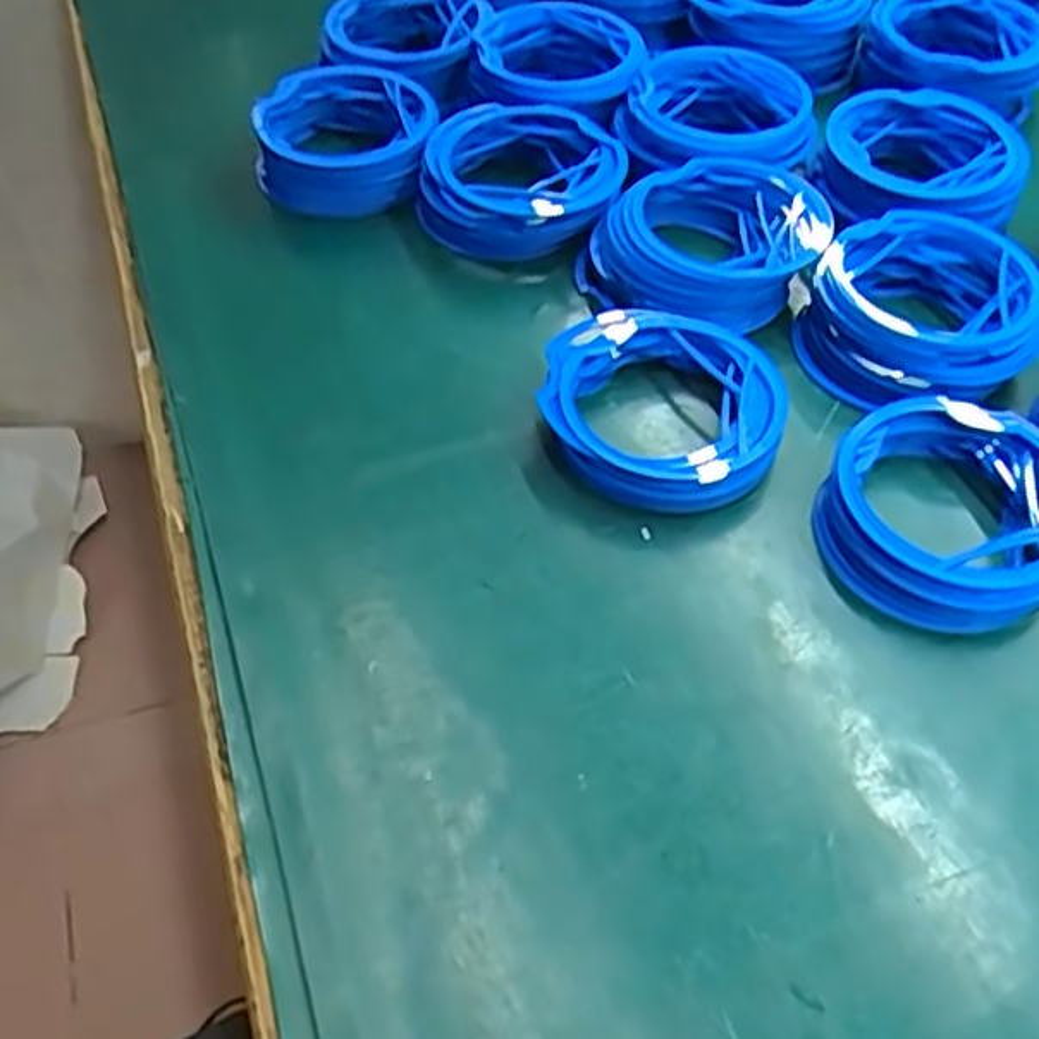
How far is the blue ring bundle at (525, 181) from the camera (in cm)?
55.8
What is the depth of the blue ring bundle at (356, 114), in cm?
58.3
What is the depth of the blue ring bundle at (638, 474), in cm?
46.1
